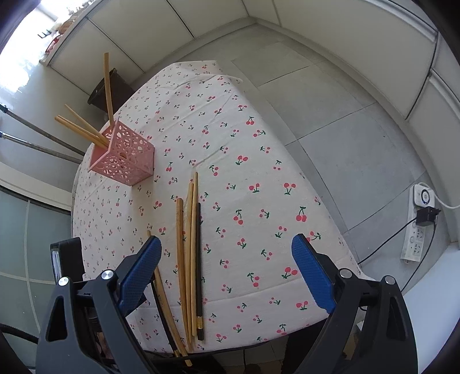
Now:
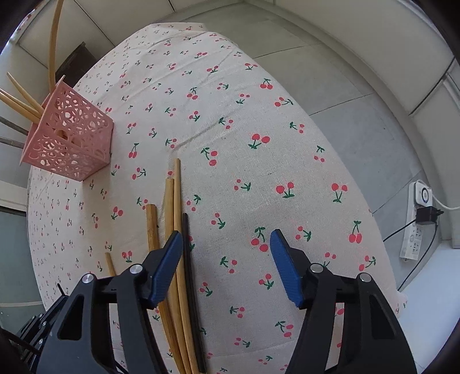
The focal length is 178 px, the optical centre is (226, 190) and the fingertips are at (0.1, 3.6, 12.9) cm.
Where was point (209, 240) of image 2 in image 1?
[211, 217]
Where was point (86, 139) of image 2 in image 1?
[138, 158]
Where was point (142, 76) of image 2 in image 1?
[172, 114]
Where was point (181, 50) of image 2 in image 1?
[198, 93]
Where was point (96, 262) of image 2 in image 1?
[138, 238]
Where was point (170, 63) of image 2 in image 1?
[191, 105]
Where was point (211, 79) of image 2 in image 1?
[217, 119]
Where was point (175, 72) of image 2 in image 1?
[194, 113]
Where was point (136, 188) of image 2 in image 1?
[171, 189]
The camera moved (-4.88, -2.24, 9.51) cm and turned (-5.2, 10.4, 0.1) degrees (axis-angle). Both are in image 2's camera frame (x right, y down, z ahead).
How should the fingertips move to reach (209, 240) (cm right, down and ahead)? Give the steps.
Match in image 1: (211, 217)
Lens distortion: small
With the camera's turn undone = (211, 217) rotated by (5.2, -10.4, -0.1) degrees = (178, 201)
Parallax in y = 201 − 240 = -39 px
Pixels from centre = 201 − 190 = 11 px
Depth = (focal length × move down − pixels from centre × move ahead) ÷ parallax = (178 × (-2.24) − 11 × 9.51) ÷ (-39) = (-398.72 − 104.61) ÷ (-39) = -503.33 ÷ (-39) = 12.9 cm
Right of the camera = (x − centre x) × depth ÷ focal length = (209 − 226) × 12.9 ÷ 178 = -1.2 cm
Down from the camera = (y − centre y) × depth ÷ focal length = (240 − 190) × 12.9 ÷ 178 = 3.6 cm
From the fingertips = (right, down, depth) − fingertips = (-1.2, 3.6, 12.9) − (0.1, 3.6, 12.9) = (-1.3, 0.0, 0.0) cm
Is that point where the fingertips would close? yes
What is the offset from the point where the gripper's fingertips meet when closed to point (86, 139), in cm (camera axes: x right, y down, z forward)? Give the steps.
Match in image 1: (138, 158)
Lens distortion: too large to triangulate
Depth ≈ 13.8 cm
Right of the camera ≈ -14.7 cm
Down from the camera ≈ -5.4 cm
From the fingertips = (right, down, depth) − fingertips = (-14.7, -5.4, 13.8) − (0.1, 3.6, 12.9) = (-14.8, -9.0, 0.9) cm
Is that point where the fingertips would close? no
